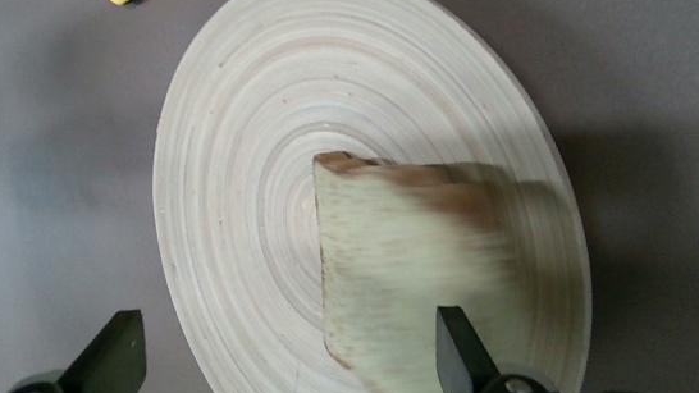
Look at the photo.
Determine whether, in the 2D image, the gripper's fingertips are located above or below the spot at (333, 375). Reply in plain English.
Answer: In the 2D image, the gripper's fingertips are above the spot at (333, 375).
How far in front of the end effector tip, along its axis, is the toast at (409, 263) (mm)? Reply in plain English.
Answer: Looking down the gripper's axis, the fingertips are behind the toast at (409, 263) by 69 millimeters.
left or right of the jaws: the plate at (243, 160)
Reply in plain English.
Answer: To line up with the plate at (243, 160), the gripper must shift left.
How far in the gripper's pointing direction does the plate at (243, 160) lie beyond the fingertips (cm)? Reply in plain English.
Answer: The forward distance from the fingertips along the gripper's axis to the plate at (243, 160) is 18.3 centimeters.
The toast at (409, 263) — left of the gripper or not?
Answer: Nope
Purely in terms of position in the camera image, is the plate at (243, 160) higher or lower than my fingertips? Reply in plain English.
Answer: The plate at (243, 160) is higher in the camera image.
